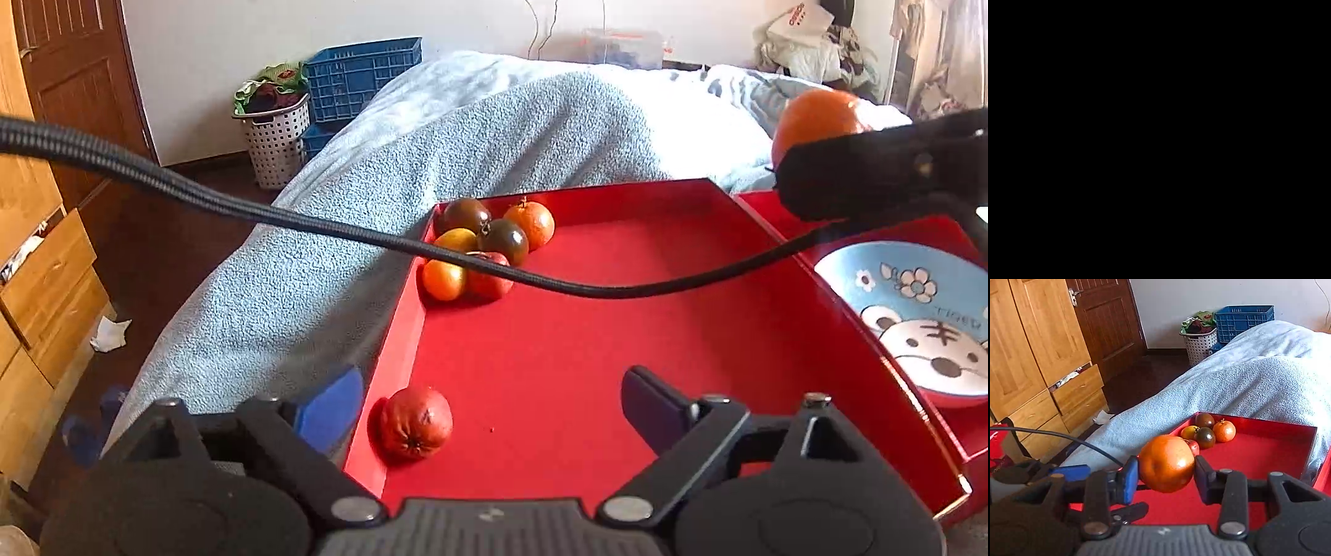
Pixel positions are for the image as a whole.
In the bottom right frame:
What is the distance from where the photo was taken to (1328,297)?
132.4 centimetres

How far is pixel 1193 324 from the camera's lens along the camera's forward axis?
6.271ft

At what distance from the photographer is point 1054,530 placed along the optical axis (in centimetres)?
5.4

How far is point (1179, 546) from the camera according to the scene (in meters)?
0.053

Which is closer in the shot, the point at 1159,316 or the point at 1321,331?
the point at 1321,331

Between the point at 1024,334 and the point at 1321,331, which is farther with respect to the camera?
the point at 1321,331

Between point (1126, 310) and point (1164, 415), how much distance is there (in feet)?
7.741

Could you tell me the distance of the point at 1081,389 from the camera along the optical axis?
163.1 cm

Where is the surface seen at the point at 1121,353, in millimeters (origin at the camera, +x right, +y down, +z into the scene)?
(-440, -712, 2545)

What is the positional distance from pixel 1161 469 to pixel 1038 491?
67 millimetres

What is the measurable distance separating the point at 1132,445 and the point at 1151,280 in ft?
7.580

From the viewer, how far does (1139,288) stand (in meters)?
2.380

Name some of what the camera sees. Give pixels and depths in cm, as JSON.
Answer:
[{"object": "red tray", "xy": [1281, 453], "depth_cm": 33.1}]

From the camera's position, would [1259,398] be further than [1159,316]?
No

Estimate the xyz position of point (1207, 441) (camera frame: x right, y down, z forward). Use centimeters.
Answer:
(7.8, 4.0, 39.0)

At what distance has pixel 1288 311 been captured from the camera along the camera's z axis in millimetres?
1619

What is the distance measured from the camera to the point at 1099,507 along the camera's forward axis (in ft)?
0.225

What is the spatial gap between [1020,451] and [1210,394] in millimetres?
1149
